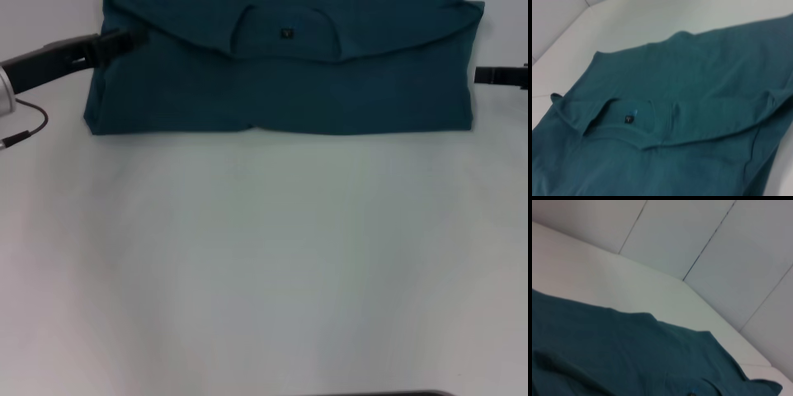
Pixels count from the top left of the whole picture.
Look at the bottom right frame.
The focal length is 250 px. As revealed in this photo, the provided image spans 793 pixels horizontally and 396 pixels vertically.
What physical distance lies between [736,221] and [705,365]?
771 mm

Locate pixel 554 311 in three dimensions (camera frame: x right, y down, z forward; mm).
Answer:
(-178, 20, 423)

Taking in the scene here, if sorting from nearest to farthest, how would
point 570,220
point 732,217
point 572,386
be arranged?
point 572,386, point 570,220, point 732,217

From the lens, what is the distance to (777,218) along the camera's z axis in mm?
976

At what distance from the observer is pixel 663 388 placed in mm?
407

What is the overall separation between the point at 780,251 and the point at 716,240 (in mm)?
302

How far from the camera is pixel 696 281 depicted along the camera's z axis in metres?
1.201

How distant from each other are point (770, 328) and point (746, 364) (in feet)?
0.880

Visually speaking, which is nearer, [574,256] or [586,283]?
[586,283]

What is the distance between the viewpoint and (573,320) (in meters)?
0.432

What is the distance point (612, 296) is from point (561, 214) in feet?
1.253

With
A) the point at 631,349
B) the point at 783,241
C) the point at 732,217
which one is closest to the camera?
the point at 631,349

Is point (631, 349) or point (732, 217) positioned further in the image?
point (732, 217)

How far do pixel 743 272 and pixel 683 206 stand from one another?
36.7 centimetres

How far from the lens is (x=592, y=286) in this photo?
1.971ft

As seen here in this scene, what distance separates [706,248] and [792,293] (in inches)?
17.62

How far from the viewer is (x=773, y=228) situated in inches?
38.53

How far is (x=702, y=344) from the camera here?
65.4 centimetres

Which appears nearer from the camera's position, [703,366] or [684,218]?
[703,366]

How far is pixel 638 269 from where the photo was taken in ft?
3.184

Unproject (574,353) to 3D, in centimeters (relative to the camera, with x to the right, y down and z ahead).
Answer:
(-12.4, 7.8, 36.5)

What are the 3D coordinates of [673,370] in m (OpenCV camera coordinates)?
(0.026, 0.134, 0.472)

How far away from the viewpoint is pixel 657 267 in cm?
111.8
